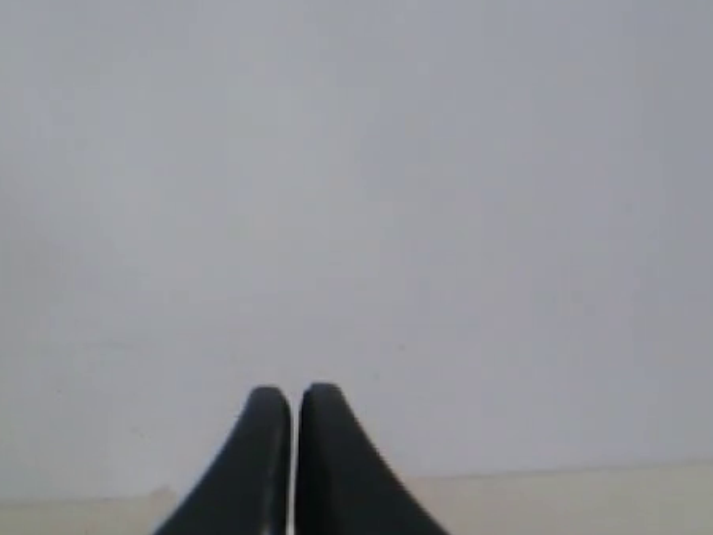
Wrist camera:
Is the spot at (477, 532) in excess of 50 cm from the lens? yep
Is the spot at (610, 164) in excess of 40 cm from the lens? yep
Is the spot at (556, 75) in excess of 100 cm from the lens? nope
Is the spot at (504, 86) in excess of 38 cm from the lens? yep
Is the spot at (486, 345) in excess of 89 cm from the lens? nope
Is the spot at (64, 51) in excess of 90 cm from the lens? nope
